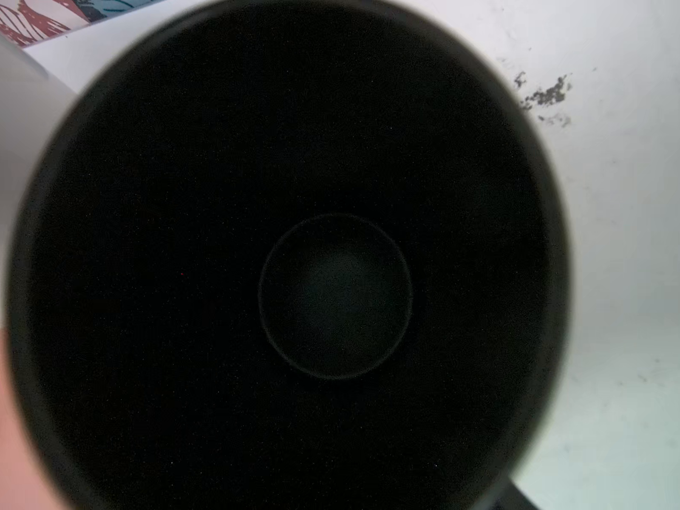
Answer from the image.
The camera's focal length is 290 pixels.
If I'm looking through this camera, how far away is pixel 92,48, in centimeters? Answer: 18.7 cm
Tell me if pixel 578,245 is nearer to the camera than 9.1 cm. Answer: no
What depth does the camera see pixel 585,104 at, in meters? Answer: 0.143 m
